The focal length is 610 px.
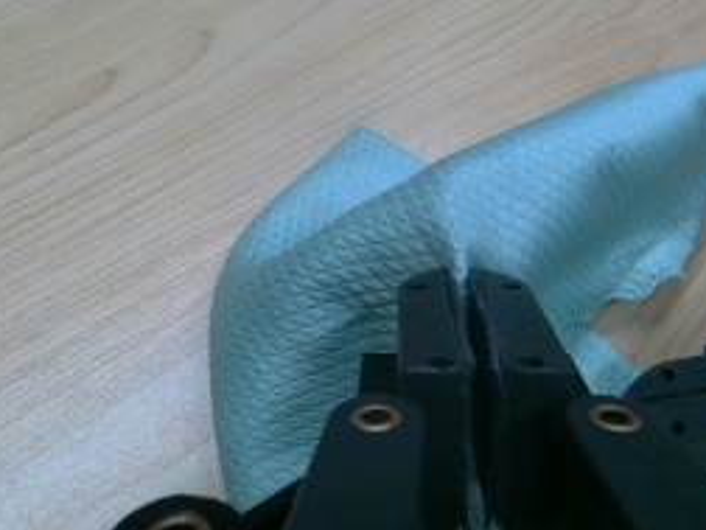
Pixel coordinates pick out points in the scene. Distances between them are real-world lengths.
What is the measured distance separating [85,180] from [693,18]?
0.221 metres

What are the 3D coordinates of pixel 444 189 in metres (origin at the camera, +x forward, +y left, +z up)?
(0.100, -0.015, 0.012)

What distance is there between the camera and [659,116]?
13.3 centimetres

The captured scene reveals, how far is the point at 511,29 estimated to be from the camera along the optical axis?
0.215 meters

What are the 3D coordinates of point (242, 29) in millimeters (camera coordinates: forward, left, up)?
(206, 36, 78)

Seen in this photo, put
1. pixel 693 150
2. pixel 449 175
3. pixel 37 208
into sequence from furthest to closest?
pixel 37 208 → pixel 693 150 → pixel 449 175

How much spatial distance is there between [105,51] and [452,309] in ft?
0.518

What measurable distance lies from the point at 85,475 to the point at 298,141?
10.4 centimetres

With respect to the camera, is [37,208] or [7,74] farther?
[7,74]

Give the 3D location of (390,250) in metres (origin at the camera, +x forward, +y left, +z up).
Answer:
(0.102, -0.007, 0.002)

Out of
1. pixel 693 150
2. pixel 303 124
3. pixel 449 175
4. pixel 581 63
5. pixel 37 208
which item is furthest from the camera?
pixel 581 63

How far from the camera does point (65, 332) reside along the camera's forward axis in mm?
148

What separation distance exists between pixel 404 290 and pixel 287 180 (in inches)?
3.49

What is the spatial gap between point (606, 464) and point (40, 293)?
0.139 m

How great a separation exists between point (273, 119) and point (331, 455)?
0.141 m

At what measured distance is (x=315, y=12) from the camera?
8.39 inches

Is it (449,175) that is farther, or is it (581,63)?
(581,63)

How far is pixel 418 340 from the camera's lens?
0.081 metres

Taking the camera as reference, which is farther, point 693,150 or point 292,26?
point 292,26

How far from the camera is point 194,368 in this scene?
14.5 centimetres

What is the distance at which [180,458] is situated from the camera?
134 millimetres

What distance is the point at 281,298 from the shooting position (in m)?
0.108

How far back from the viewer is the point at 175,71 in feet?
0.638
